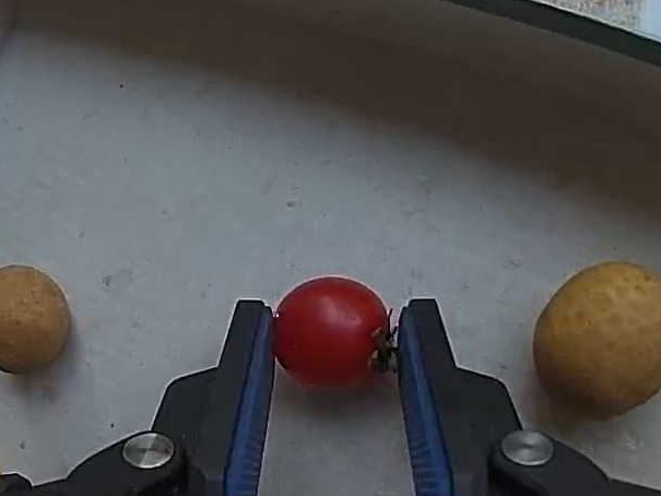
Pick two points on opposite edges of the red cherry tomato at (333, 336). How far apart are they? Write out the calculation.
Real size ≈ 2.1 cm
Edge pixels: (333, 275), (333, 389)
Apparent size = 389 − 275 = 114 px
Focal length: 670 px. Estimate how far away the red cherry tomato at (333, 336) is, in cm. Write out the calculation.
Distance from the camera = focal length × real size / apparent size = 670 × 2.1 / 114 = 12.3 cm
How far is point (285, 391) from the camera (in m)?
0.134
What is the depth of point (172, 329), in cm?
14.3
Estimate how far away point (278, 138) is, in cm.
14.4
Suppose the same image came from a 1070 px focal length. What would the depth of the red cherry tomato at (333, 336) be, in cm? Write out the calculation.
Distance from the camera = focal length × real size / apparent size = 1070 × 2.1 / 114 = 19.7 cm
